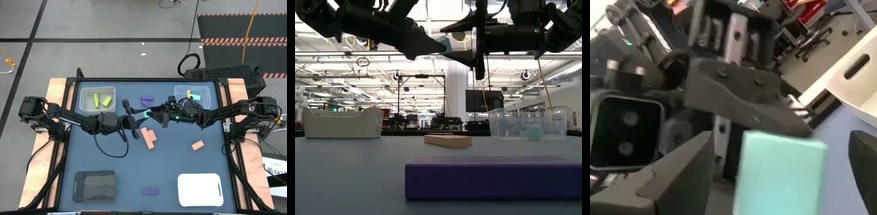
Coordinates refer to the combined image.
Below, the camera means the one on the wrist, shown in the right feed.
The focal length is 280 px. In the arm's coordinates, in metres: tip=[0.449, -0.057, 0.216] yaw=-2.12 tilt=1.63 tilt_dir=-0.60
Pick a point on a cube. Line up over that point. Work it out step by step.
Cube: at (777, 184)
Going straight down, the gripper lands at: (780, 141)
Gap right in the picture: about -0.008 m
Gap up in the picture: about -0.014 m
Picture right, in the arm's axes = (cos(yaw), sin(yaw)) = (cos(-2.12), sin(-2.12)) = (-0.522, -0.853)
Picture up, in the arm's axes = (-sin(yaw), cos(yaw)) = (0.853, -0.522)
Move = gap right * picture right + gap up * picture up = -0.008 * (-0.522, -0.853) + (-0.014) * (0.853, -0.522) = (-0.008, 0.014) m
Goal = tip + move = (0.449, -0.057) + (-0.008, 0.014) = (0.441, -0.043) m
Length of the move = sqrt((-0.008)^2 + 0.014^2) = 0.016 m
Lined up already (within 0.02 m)? 0.016 < 0.02, so yes
